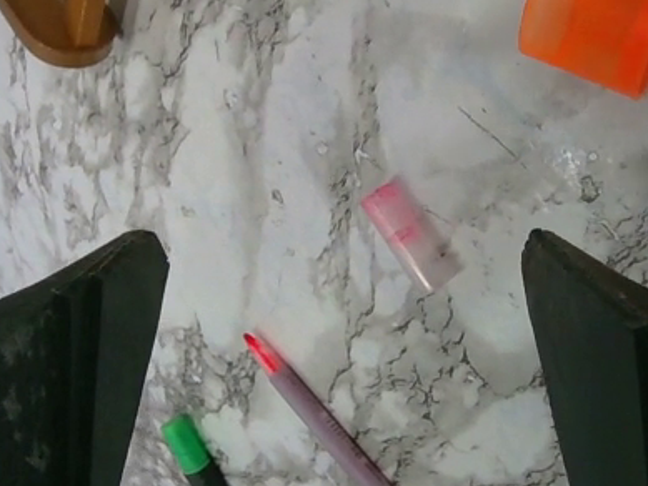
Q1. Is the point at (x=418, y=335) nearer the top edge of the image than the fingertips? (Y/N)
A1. N.

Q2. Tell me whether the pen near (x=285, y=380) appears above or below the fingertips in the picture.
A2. In the picture, the pen near (x=285, y=380) is below the fingertips.

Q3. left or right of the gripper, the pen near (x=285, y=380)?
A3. Left, judging by the image.

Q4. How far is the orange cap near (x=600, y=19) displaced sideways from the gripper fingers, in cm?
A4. Approximately 5.8 cm to the right.

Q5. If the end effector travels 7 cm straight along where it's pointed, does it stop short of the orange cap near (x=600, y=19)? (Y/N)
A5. N.

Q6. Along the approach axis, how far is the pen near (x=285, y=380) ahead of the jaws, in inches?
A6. 1.6 in more.

